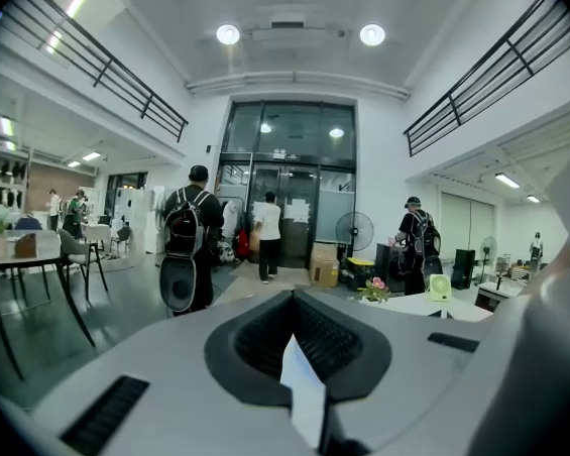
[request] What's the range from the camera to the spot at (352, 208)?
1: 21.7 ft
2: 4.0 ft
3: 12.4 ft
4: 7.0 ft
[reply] 3: 12.4 ft
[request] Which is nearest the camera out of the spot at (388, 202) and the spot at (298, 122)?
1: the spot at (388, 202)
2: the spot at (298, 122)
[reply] 1: the spot at (388, 202)
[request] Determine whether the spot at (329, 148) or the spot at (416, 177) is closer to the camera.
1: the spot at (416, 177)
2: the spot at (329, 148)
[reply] 1: the spot at (416, 177)
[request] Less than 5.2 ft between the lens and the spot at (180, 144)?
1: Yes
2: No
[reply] 2: No
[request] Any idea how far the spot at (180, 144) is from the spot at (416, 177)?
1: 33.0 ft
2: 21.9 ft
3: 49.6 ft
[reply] 2: 21.9 ft
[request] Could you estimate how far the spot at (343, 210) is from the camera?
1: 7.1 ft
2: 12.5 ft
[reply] 2: 12.5 ft
